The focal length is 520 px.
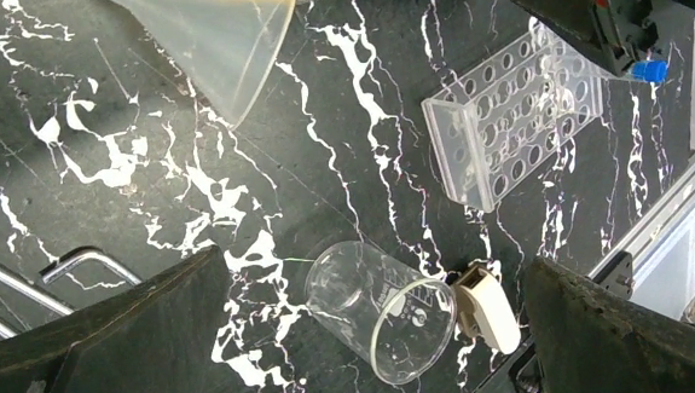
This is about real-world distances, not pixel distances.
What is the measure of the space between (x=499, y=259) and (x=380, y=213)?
5.53 inches

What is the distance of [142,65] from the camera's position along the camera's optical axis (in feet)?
0.725

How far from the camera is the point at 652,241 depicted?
580 millimetres

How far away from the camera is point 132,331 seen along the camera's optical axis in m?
0.096

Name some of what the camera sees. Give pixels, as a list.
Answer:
- clear glass beaker (383, 315)

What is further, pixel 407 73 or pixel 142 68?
pixel 407 73

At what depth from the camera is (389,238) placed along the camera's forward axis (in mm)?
332

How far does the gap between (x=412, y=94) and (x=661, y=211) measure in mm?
425

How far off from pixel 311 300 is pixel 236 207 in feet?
0.242

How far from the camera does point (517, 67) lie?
1.114 ft

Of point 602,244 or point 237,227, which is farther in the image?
point 602,244

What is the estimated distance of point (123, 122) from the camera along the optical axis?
223mm

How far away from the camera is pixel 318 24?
0.861 ft

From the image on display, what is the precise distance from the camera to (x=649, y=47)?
238mm

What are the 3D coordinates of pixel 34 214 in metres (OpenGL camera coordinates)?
(-0.123, -0.007, -0.213)

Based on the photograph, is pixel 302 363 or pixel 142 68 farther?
pixel 302 363

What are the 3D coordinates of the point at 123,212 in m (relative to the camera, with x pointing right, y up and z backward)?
(-0.097, -0.007, -0.233)

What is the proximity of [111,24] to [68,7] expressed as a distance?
0.016 m
